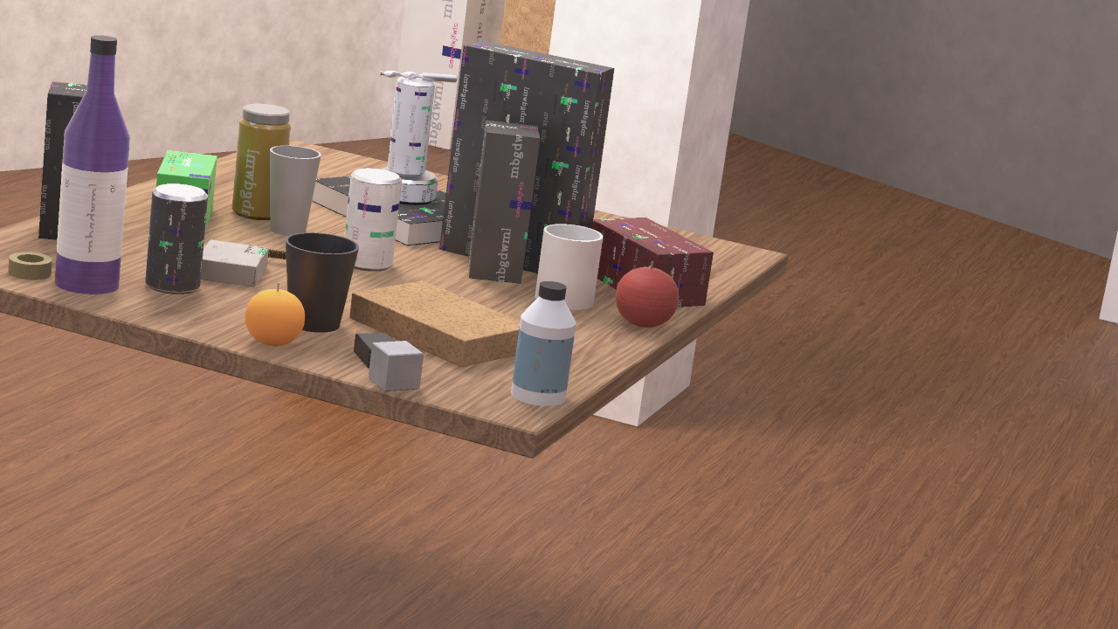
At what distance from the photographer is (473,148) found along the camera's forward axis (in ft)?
9.749

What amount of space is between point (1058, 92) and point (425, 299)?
12.044 feet

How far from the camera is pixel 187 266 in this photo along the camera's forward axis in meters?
2.684

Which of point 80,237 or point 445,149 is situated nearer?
point 80,237

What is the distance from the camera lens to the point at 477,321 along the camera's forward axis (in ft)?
8.656

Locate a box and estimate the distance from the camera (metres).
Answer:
[561,124], 2.915 metres

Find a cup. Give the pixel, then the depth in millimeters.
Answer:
[292, 187], 2969 millimeters

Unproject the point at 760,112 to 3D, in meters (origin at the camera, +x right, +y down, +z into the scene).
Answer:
(0.607, -0.610, 6.742)

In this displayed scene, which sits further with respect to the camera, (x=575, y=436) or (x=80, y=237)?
(x=575, y=436)

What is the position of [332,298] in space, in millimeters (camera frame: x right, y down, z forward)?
(-265, -19, 2614)

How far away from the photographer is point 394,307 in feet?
8.687

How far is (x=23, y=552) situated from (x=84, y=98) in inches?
39.12

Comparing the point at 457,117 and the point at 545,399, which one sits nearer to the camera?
the point at 545,399

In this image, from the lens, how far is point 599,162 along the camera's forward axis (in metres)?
2.958

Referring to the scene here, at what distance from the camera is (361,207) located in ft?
9.389

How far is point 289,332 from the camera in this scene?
253.8 centimetres

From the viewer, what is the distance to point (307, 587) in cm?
336.5

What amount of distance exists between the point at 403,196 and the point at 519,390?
67.6 centimetres

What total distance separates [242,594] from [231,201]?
604mm
